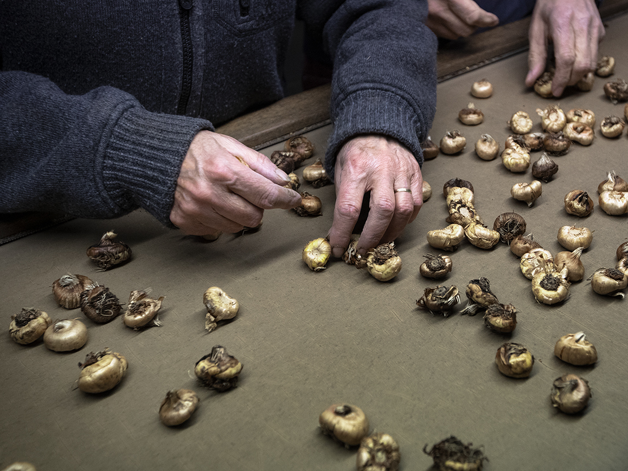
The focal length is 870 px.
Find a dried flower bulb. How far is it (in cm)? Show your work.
Location: (456, 459)
Endpoints: (423, 447), (482, 467)
Span in the image = sqrt((482 - 423)^2 + (467 - 447)^2) = 62 px
Actual span ≈ 4.7 cm
Depth = focal length * actual span / span in the image = 870 * 4.7 / 62 = 66.0 cm
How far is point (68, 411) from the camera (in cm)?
71.1
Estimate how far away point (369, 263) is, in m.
0.837
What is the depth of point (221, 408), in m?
0.712
